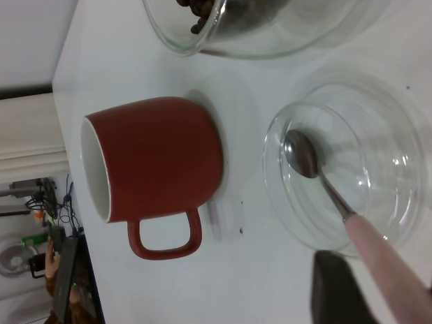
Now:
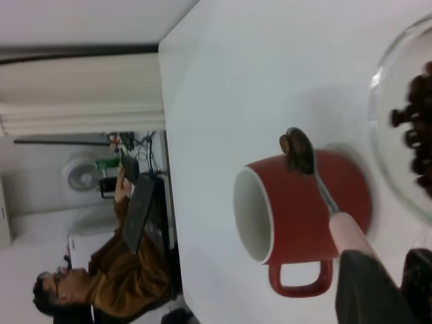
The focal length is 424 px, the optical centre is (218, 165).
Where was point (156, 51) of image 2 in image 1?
[50, 91]
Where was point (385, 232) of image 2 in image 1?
[236, 160]
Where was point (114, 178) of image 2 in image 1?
[44, 253]
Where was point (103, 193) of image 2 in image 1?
[34, 273]
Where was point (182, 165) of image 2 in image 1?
[88, 198]
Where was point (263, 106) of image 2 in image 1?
[132, 92]
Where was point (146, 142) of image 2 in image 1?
[66, 201]
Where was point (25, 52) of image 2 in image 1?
out of view
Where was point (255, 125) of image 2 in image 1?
hidden
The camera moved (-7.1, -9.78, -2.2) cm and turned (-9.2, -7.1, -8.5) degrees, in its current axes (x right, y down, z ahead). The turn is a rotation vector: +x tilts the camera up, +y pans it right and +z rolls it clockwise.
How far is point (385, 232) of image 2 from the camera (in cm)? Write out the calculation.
In image 1: (236, 160)
Lens distortion: small
Without the rotation = (236, 160) rotated by (9.2, 7.1, 8.5) degrees = (295, 98)
Shift in y = 98 - 232 = -134 px
Pixels from centre = 98 - 165 = -67 px
Depth = (focal length * move down - pixels from centre * move ahead) / shift = (424 * (-9.78) - (-67) * (-2.2)) / (-134) = (-4146.72 - 147.4) / (-134) = -4294.12 / (-134) = 32.0 cm
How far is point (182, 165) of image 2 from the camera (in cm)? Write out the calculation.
In image 1: (88, 198)
Lens distortion: small
Without the rotation = (88, 198) rotated by (9.2, 7.1, 8.5) degrees = (145, 115)
Shift in y = 115 - 165 = -50 px
Pixels from centre = 115 - 165 = -50 px
Depth = (focal length * move down - pixels from centre * move ahead) / shift = (424 * (-9.78) - (-50) * (-2.2)) / (-50) = (-4146.72 - 110) / (-50) = -4256.72 / (-50) = 85.1 cm
